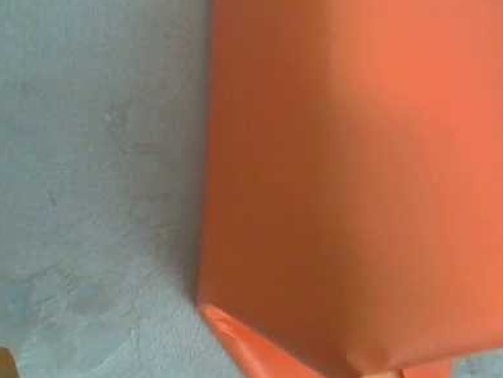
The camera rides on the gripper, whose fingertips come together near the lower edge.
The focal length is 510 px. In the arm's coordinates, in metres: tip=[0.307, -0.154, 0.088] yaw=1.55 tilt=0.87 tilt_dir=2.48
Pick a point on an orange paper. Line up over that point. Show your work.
Orange paper: pixel (420, 202)
Where the gripper would land: (120, 331)
Error right in the image ~ 0.045 m
Error up in the image ~ 0.034 m
Image right, in the arm's axes = (cos(yaw), sin(yaw)) = (cos(1.55), sin(1.55)) = (0.021, 1.000)
Image up, in the arm's axes = (-sin(yaw), cos(yaw)) = (-1.000, 0.021)
Move = error right * image right + error up * image up = 0.045 * (0.021, 1.000) + 0.034 * (-1.000, 0.021) = (-0.033, 0.046) m
Goal = tip + move = (0.307, -0.154) + (-0.033, 0.046) = (0.274, -0.108) m
Length of the move = sqrt((-0.033)**2 + 0.046**2) = 0.057 m
Already lined up (within 0.02 m)? 0.057 >= 0.02, so no
